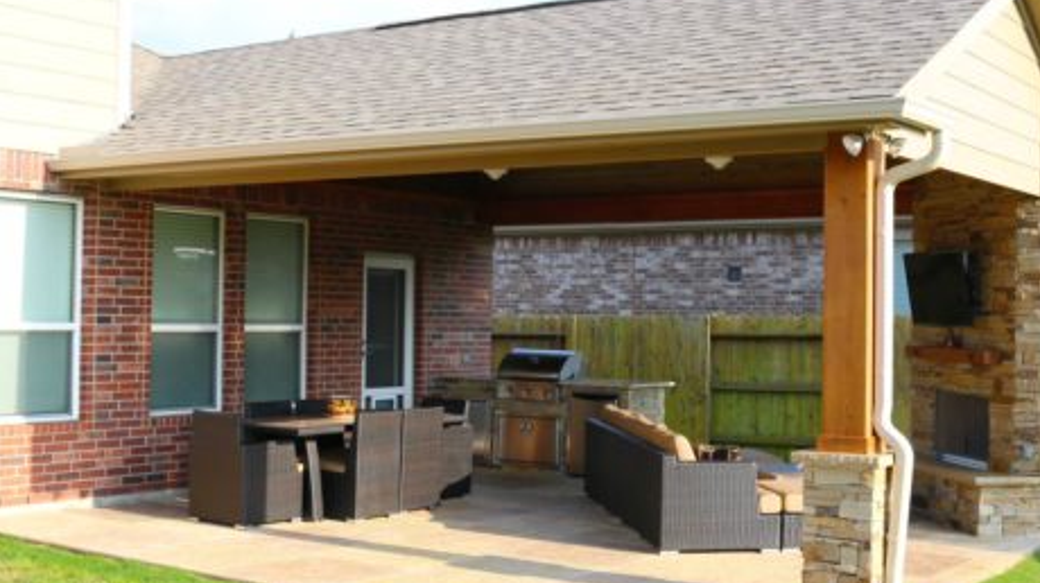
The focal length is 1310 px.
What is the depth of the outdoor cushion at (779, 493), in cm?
936.7
